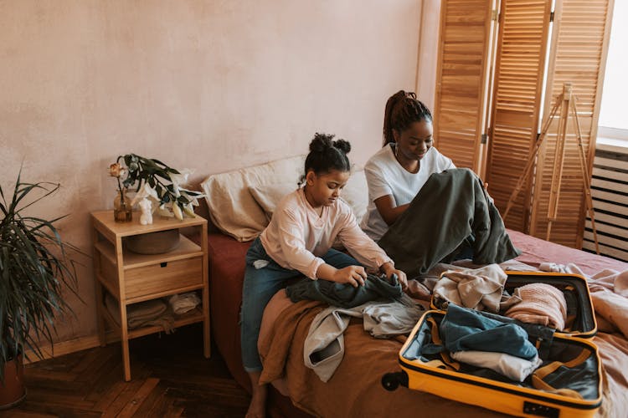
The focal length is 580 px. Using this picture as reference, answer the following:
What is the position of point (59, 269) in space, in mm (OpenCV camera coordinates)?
(-983, 234, 2252)

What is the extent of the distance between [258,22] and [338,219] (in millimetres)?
1191

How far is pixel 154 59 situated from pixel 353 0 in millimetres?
1176

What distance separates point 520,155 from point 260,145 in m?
1.57

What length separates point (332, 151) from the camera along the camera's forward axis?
2010mm

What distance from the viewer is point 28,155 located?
236cm

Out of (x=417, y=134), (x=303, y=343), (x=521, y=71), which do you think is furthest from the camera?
(x=521, y=71)

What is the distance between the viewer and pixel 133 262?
7.52 ft

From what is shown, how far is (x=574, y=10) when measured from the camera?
3.16 metres

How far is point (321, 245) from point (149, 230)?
68cm

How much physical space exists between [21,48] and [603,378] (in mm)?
2282

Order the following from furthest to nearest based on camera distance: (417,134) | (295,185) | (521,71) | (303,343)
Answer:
(521,71) > (295,185) > (417,134) > (303,343)

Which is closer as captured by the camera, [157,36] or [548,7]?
[157,36]

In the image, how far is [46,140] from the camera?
238cm

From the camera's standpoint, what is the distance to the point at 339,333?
1750 millimetres

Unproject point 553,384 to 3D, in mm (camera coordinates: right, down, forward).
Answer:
(578, 424, 1413)

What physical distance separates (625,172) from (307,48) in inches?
76.7

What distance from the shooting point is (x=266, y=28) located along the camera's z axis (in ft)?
9.36

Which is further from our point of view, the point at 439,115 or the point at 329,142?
the point at 439,115

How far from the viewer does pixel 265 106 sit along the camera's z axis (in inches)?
116

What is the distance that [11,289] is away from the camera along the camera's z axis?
6.44ft

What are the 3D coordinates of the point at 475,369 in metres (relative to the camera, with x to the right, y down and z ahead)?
(0.40, 0.40, 1.46)

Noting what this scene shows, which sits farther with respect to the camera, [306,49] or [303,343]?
[306,49]
